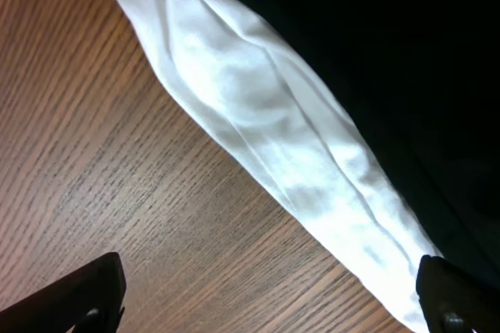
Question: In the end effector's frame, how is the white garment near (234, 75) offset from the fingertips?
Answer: 16 mm left / 46 mm up / 50 mm forward

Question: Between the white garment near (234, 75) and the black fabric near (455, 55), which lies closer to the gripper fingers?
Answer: white garment

